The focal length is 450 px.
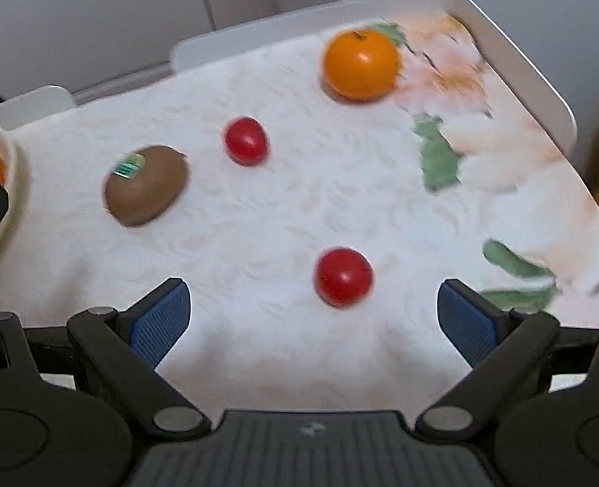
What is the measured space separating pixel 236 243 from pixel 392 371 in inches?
4.92

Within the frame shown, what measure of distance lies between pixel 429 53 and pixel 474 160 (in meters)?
0.123

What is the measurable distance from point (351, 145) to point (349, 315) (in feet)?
0.420

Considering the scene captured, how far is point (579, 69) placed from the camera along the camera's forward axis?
2.013ft

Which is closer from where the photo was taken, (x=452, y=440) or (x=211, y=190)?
(x=452, y=440)

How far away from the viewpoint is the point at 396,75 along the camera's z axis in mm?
324

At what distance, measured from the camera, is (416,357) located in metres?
0.238

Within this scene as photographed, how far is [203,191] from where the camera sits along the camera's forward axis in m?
0.318

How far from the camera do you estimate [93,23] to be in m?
1.114

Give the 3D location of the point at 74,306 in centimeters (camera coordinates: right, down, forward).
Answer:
(-14.9, 4.6, 28.1)

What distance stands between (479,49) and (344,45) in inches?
5.30

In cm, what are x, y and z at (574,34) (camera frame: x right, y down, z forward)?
(41.2, -29.7, 54.4)

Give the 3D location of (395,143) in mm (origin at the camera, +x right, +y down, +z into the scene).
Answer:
(69, -70, 317)

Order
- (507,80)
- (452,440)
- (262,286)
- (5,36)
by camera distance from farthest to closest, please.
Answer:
(5,36) > (507,80) > (262,286) > (452,440)

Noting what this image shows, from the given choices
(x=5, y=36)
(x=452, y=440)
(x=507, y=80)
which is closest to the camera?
(x=452, y=440)

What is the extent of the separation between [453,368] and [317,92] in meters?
0.236

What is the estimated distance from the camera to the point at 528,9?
0.490 metres

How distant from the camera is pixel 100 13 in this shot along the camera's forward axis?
109.4 centimetres

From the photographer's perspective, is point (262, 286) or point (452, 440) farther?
point (262, 286)

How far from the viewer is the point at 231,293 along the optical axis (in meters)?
0.273

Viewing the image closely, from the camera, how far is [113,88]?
1325 millimetres

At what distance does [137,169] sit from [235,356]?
0.135 metres

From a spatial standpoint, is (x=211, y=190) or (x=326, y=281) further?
(x=211, y=190)
